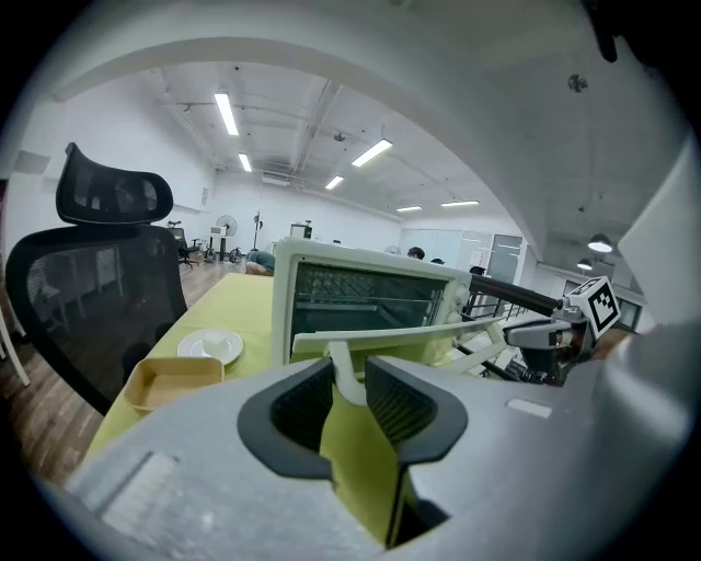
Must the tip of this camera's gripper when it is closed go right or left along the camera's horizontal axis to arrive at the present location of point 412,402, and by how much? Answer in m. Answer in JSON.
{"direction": "right", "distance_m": 0.019}

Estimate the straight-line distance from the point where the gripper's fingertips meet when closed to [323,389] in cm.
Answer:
3.6

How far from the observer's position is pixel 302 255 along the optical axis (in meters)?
0.210

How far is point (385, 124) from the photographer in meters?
2.438

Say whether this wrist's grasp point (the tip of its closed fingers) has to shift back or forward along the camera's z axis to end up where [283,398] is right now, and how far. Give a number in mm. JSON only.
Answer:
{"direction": "back", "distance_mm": 55}

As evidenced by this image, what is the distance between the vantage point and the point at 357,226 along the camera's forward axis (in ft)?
19.258

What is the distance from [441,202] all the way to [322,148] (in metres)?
4.061

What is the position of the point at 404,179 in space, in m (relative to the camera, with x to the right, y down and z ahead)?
(1.653, -2.883, 4.331)

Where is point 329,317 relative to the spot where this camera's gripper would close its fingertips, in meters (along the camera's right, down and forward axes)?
(-0.066, 0.067, 0.361)

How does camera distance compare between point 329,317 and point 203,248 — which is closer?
point 329,317

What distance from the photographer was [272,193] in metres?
5.004

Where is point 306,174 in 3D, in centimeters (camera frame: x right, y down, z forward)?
(-149.1, -355.0, 512.4)

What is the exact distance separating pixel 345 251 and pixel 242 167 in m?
6.226

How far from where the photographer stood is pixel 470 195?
12.868ft

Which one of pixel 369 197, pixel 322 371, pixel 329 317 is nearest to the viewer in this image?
pixel 322 371

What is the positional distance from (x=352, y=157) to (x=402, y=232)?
10.653 feet

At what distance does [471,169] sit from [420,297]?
6.509 feet

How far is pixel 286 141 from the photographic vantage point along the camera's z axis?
3328 millimetres

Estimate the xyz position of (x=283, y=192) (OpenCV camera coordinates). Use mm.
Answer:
(-2292, -2934, 5159)

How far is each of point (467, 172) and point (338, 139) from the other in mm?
3123

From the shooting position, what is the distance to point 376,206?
5813 mm

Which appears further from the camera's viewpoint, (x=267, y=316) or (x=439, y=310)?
(x=267, y=316)

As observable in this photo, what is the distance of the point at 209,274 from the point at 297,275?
4.080m

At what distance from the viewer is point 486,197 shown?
12.543 feet

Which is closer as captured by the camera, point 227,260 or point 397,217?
point 227,260

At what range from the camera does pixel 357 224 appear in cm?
587.4

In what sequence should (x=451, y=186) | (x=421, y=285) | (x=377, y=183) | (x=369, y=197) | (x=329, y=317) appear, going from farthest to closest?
1. (x=369, y=197)
2. (x=377, y=183)
3. (x=451, y=186)
4. (x=329, y=317)
5. (x=421, y=285)
